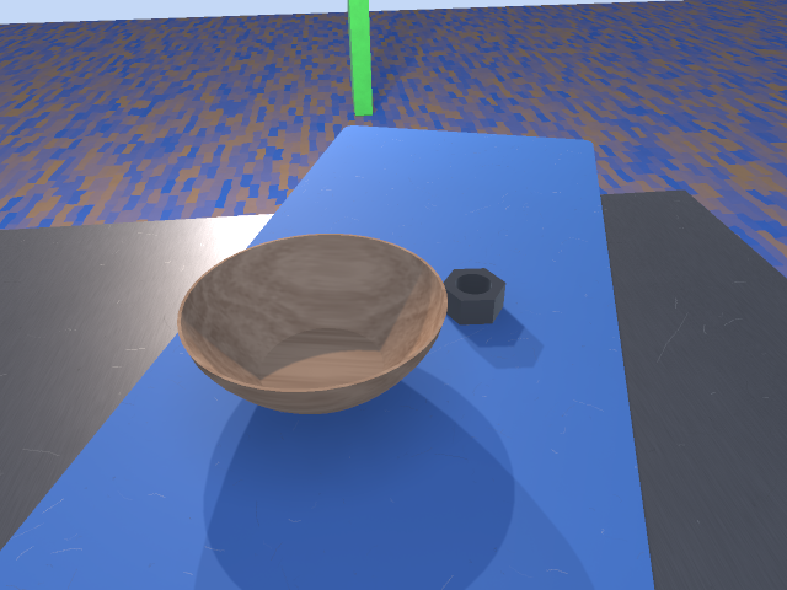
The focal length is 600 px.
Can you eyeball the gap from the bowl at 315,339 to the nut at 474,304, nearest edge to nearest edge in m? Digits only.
0.033

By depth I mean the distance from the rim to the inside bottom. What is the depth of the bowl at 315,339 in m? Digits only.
0.042

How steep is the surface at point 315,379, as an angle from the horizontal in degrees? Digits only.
0

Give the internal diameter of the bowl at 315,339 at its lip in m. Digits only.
0.119

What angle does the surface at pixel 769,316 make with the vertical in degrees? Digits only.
90

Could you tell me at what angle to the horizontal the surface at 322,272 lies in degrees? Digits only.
55

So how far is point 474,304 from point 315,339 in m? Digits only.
0.088

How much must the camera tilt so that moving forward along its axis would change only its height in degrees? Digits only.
55

